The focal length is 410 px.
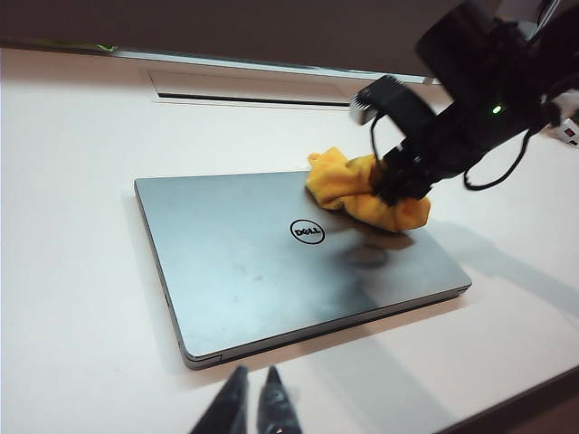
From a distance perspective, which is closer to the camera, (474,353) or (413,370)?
(413,370)

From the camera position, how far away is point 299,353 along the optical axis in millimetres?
359

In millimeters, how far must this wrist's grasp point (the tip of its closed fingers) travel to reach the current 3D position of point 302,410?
254

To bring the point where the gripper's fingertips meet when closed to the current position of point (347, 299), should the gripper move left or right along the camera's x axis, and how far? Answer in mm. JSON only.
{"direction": "right", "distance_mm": 58}

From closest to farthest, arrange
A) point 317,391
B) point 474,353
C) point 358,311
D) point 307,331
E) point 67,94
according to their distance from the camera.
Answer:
point 317,391 < point 307,331 < point 358,311 < point 474,353 < point 67,94

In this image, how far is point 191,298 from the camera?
1.137 feet

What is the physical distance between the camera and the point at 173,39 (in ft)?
2.314

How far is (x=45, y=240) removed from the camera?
377 millimetres

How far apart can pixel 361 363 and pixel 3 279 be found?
12.21 inches

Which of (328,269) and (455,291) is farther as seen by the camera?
(455,291)

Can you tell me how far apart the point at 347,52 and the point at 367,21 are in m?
0.071

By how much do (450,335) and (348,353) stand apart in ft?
0.394

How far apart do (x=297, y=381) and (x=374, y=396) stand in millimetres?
68

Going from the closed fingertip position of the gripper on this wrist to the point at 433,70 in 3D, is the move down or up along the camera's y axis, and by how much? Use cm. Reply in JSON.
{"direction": "up", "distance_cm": 16.6}

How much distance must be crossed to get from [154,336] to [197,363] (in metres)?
0.048

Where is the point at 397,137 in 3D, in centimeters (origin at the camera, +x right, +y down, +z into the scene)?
(18.4, -14.7, 75.2)

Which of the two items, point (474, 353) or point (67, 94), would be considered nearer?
point (474, 353)

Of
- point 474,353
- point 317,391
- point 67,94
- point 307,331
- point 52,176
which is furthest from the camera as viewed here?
point 67,94

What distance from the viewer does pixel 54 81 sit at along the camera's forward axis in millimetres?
584

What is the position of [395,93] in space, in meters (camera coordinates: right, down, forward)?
(0.102, -0.129, 0.426)

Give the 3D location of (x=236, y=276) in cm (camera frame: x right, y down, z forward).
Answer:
(-5.6, 5.4, 37.8)

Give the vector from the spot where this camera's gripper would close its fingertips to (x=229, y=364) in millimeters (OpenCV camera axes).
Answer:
(-46, 81, 239)

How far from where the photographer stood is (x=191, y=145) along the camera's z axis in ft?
1.830

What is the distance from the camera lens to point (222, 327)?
33.4 cm

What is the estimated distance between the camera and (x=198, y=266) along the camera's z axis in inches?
14.79

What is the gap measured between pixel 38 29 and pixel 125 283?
1.592 feet

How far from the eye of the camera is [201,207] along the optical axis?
438 millimetres
